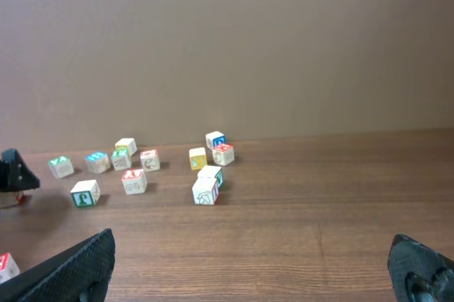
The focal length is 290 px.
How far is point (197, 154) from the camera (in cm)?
52.3
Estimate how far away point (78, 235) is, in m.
0.39
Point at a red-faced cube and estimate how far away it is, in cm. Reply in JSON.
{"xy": [222, 152], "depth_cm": 52.8}
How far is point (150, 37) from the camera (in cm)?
55.0
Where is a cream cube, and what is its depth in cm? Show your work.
Position in the image: (134, 180)
Opposite edges: (131, 169), (137, 193)
Size in the image = √((137 - 131)² + (193 - 169)²) = 25 px
Actual size ≈ 4.1 cm
Distance from the camera = focal length · actual size / size in the image = 290 · 4.1 / 25 = 47.6 cm
